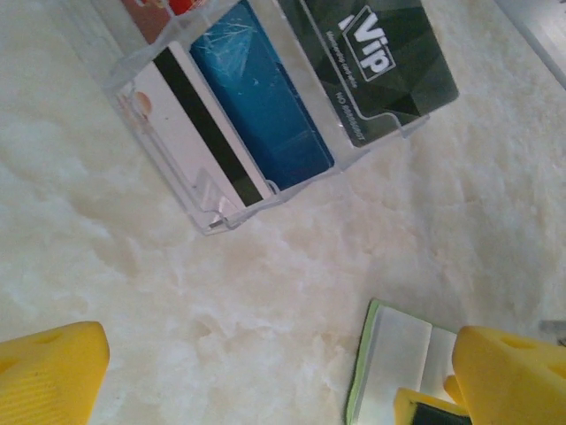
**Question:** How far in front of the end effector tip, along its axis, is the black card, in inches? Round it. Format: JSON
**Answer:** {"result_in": 4}

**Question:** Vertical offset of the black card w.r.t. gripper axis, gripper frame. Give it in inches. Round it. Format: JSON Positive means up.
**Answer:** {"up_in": 3}

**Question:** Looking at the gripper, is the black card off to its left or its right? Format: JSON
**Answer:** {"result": "right"}

